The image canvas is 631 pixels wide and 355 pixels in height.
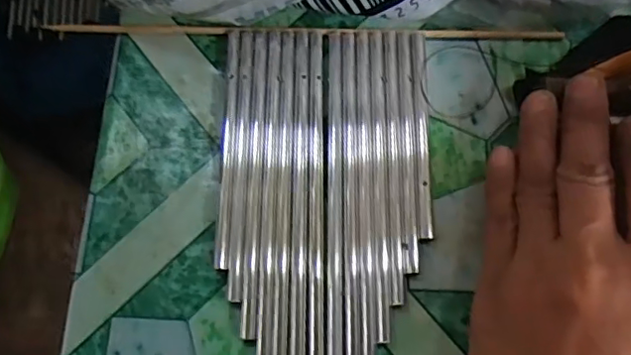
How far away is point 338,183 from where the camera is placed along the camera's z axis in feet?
0.853

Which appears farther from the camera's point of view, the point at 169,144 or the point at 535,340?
the point at 169,144

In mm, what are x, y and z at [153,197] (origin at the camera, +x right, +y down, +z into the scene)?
(-73, 9, 265)

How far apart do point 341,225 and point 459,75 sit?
0.092 m

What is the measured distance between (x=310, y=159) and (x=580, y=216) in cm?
11.3

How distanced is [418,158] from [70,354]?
0.552 ft

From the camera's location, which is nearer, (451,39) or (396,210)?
(396,210)

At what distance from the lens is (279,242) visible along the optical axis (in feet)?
0.828

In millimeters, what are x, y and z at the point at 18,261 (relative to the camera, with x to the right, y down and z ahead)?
(-230, 65, 458)

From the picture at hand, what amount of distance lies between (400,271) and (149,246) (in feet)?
0.355

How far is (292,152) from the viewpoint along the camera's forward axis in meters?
0.265

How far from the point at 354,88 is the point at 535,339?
0.133 m

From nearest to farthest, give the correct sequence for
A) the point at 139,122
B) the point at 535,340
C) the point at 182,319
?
1. the point at 535,340
2. the point at 182,319
3. the point at 139,122

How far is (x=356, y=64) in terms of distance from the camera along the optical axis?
27.7 centimetres

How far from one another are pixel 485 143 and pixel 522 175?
3.0 centimetres

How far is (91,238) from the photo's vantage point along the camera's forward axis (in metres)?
0.257

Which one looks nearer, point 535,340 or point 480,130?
point 535,340

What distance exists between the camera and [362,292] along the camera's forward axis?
246mm

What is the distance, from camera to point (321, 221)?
25.5 cm

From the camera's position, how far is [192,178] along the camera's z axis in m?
0.267

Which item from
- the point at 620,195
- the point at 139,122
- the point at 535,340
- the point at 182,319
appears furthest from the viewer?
the point at 139,122

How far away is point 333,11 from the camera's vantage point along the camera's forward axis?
28.3 centimetres

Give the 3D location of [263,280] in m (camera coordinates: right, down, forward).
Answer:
(-0.022, 0.043, 0.247)
